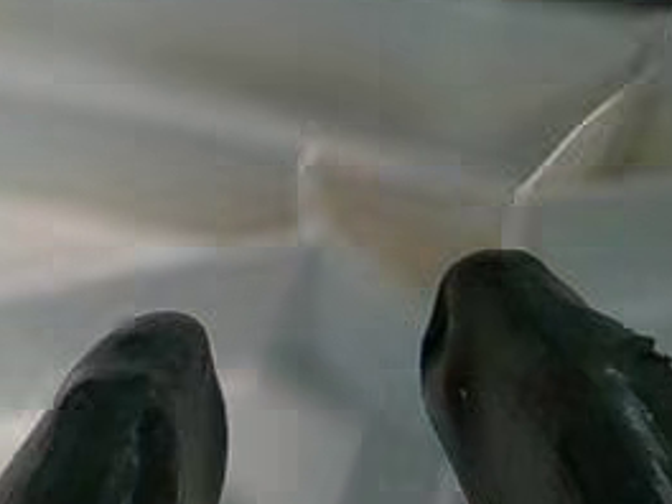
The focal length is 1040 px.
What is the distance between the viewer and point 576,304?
0.289 ft

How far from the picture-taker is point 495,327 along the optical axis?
8.7 cm

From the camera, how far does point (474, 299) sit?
9.2 cm

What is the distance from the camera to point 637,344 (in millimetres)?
81

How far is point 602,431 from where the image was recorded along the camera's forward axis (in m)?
0.07

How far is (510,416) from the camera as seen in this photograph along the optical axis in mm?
80

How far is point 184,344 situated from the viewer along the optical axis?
86mm

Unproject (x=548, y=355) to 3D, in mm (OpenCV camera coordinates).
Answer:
(16, 8, 80)

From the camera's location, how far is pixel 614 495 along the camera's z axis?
0.222 ft

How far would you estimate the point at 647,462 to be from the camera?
2.71 inches
